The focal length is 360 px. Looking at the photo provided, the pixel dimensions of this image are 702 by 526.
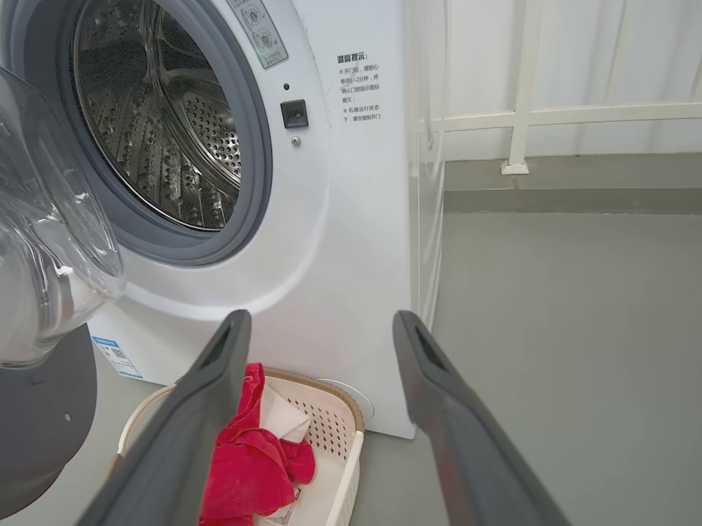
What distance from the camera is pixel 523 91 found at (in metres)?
1.016

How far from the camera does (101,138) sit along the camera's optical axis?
1.593 feet

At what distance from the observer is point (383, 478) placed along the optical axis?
505 mm

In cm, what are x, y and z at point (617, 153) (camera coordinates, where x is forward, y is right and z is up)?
(117.4, 81.6, 33.7)

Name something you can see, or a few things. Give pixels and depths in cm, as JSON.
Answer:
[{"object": "machine", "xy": [347, 218], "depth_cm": 34.4}, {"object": "white railing", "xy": [523, 117], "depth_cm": 105.1}]

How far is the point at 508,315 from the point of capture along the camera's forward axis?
75.8 cm

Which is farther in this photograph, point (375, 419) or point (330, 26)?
point (375, 419)

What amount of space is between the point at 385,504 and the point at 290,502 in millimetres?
126

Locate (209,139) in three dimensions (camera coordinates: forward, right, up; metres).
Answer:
(0.703, -0.288, 0.252)

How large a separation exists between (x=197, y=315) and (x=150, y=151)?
0.336 m

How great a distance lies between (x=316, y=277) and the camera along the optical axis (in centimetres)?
39.4

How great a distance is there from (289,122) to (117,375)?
698 mm

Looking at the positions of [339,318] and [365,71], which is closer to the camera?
[365,71]

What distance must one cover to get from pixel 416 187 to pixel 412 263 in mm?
74

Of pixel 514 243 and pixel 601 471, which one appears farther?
pixel 514 243

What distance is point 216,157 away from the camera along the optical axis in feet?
2.359

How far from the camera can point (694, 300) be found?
0.738 metres

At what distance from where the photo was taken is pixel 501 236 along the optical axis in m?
1.014
